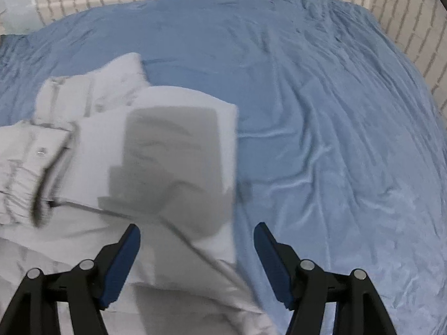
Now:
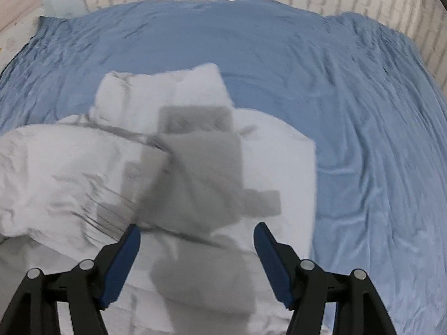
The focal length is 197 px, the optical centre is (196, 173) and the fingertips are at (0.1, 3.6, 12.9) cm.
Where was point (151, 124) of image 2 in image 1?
[73, 115]
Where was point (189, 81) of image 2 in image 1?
[107, 71]
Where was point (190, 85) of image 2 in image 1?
[108, 75]
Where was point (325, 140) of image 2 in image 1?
[255, 105]
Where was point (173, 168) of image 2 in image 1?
[71, 144]
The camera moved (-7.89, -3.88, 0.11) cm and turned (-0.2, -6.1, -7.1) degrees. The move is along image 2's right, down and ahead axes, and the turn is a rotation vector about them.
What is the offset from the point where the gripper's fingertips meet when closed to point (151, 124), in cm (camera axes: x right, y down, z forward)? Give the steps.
Same point in image 1: (73, 115)
Lens distortion: too large to triangulate
Estimated depth: about 25.1 cm
Right of the camera: about -6.0 cm
Down from the camera: about -6.4 cm
Offset = (right, down, depth) - fingertips = (-6.0, -6.4, 25.1) - (0.1, 3.6, 12.9) = (-6.1, -10.0, 12.2) cm
Would closing now pinch that exact spot? no
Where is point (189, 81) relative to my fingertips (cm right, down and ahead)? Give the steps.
Same point in image 1: (107, 71)
Lens distortion: too large to triangulate
Estimated depth: about 26.5 cm
Right of the camera: about -1.0 cm
Down from the camera: about -13.5 cm
Offset = (right, down, depth) - fingertips = (-1.0, -13.5, 26.5) - (0.1, 3.6, 12.9) = (-1.1, -17.1, 13.6) cm
Would closing now pinch that exact spot? no
